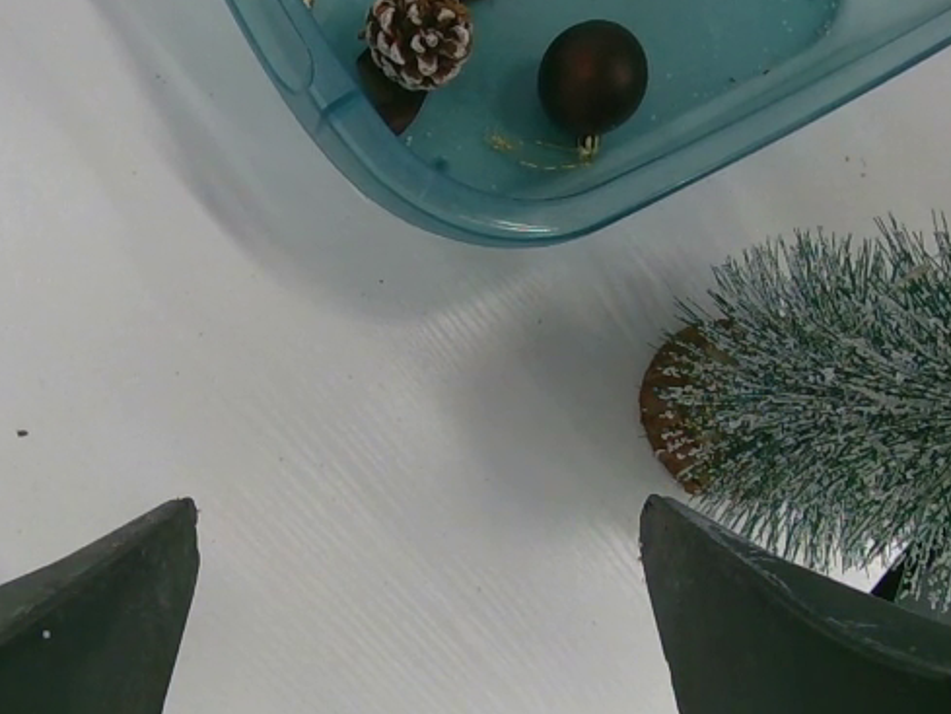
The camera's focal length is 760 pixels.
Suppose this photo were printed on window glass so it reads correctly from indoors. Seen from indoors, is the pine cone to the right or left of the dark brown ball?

left

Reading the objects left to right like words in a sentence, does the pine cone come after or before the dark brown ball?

before

